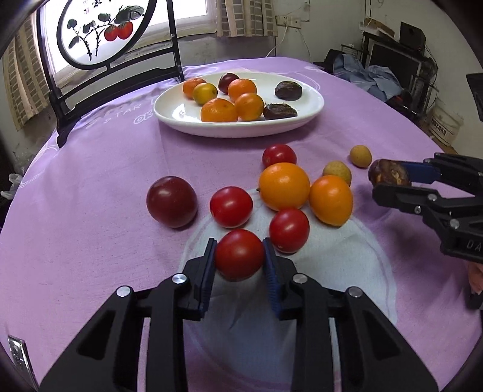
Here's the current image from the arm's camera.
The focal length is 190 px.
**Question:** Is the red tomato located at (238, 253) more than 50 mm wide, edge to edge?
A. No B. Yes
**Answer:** A

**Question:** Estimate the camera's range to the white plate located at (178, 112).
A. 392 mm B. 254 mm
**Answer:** B

